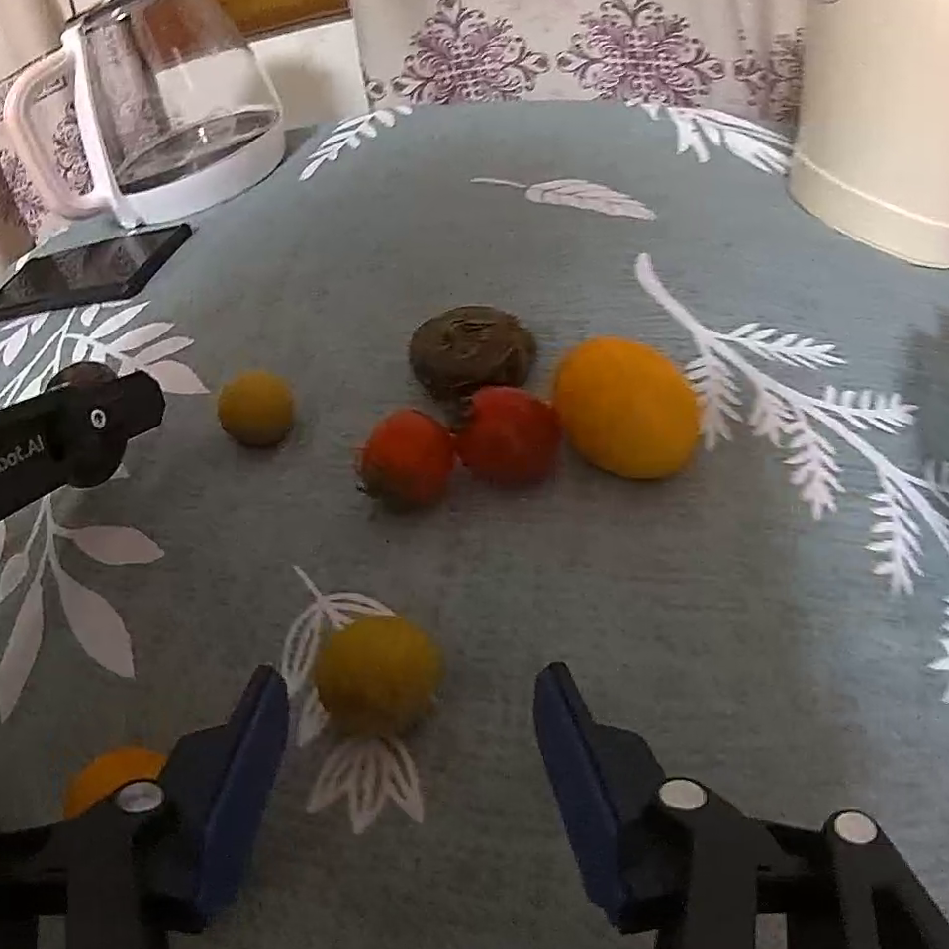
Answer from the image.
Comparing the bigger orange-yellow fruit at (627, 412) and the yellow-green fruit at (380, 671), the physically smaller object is the yellow-green fruit.
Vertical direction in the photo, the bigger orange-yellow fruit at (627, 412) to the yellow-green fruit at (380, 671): down.
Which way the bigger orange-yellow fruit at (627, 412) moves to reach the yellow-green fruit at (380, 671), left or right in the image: left.
